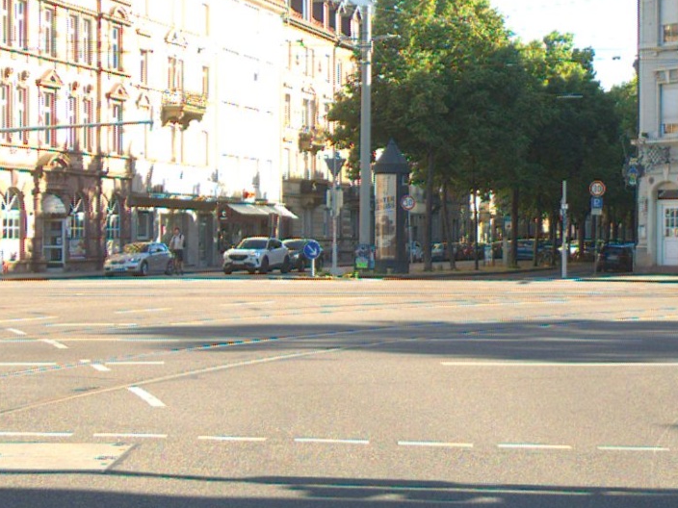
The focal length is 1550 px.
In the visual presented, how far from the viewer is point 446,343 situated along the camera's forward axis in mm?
19146

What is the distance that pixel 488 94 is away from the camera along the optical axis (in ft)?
226

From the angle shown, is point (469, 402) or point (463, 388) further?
point (463, 388)

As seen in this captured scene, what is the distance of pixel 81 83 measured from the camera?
236 ft

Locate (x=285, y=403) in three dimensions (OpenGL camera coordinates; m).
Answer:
(-0.44, -1.17, -12.87)

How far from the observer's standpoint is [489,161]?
261 feet

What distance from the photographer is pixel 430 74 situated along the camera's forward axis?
67850mm

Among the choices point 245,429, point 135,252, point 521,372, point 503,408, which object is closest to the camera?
point 245,429

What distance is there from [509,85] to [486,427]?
5861cm

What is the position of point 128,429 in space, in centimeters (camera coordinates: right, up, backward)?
(-149, -118, -1107)

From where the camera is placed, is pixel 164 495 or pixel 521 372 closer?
pixel 164 495

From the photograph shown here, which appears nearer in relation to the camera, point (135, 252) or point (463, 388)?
point (463, 388)

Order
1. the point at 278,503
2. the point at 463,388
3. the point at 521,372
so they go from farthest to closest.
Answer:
1. the point at 521,372
2. the point at 463,388
3. the point at 278,503

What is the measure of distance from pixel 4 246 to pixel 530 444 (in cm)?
5682

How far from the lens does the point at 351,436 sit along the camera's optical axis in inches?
436

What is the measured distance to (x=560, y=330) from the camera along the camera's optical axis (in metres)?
21.6

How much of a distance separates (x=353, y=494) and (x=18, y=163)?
59323mm

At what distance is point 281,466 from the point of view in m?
9.57

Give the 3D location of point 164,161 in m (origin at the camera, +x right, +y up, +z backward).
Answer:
(-8.96, 4.56, -79.96)

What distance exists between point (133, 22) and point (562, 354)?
6118cm

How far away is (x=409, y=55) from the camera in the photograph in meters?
67.4

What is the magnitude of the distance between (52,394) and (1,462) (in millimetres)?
3917

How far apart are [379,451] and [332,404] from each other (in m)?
2.74
